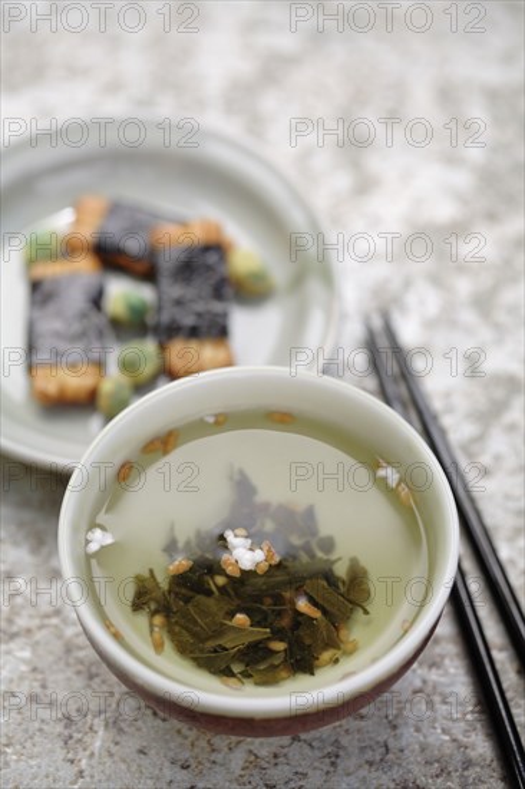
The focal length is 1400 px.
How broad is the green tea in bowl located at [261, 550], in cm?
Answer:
Close to 9.9 centimeters.
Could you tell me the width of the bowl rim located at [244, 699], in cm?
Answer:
I'd say 9.0 centimeters.
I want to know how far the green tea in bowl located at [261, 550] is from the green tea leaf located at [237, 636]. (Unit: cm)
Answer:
The distance is about 2.4 centimeters.
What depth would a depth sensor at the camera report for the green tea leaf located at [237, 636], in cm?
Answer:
The depth is 34.4 centimeters.
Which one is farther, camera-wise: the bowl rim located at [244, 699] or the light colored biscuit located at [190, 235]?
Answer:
It would be the light colored biscuit.
